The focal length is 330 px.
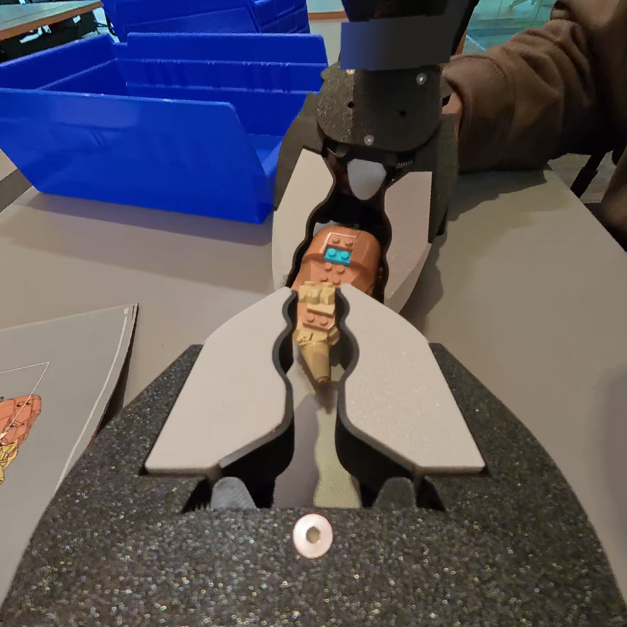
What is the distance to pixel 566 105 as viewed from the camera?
0.298m

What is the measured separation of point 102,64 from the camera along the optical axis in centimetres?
40.4

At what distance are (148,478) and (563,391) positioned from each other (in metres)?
0.210

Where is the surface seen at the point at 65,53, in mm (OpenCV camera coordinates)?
(-276, -291, 367)

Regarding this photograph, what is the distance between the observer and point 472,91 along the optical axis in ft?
0.873

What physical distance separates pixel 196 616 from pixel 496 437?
61 millimetres

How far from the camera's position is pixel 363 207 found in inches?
9.78

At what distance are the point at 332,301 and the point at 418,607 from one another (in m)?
0.107

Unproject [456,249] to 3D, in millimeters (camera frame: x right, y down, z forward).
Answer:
(118, -53, 265)

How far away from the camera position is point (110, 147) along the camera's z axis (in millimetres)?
277

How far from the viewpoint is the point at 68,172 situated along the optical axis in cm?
31.7

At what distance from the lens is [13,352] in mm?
215

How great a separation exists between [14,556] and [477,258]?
307 millimetres

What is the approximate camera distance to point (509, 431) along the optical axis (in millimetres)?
70

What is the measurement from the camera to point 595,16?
0.279 meters

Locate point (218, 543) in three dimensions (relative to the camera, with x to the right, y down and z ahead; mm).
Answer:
(-14, 34, 49)

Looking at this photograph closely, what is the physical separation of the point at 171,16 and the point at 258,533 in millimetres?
737

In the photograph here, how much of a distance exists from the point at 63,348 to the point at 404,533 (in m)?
0.242
